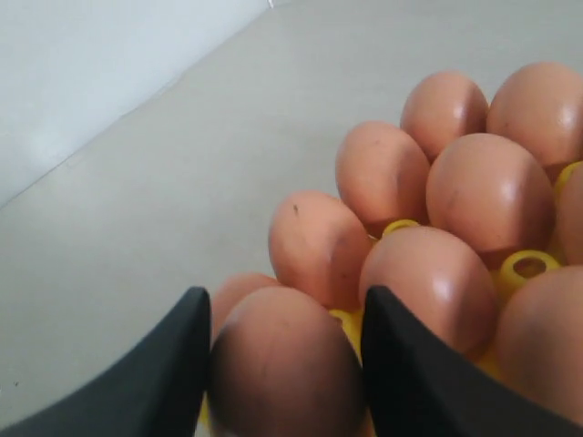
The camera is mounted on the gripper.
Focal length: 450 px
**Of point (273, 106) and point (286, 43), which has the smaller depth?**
point (273, 106)

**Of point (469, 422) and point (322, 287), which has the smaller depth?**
point (469, 422)

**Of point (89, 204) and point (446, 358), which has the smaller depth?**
point (446, 358)

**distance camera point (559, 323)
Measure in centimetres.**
9.9 centimetres

